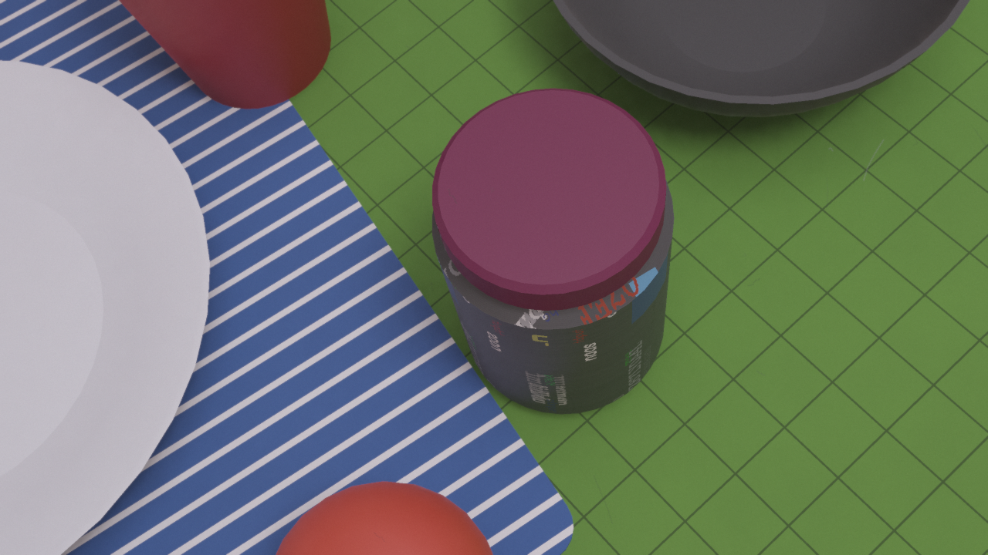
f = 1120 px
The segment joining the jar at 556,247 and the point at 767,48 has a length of 0.183 m.
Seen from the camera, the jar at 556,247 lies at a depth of 0.297 m.
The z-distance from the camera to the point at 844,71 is 0.415 m.
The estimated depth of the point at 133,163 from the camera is 0.425 m.
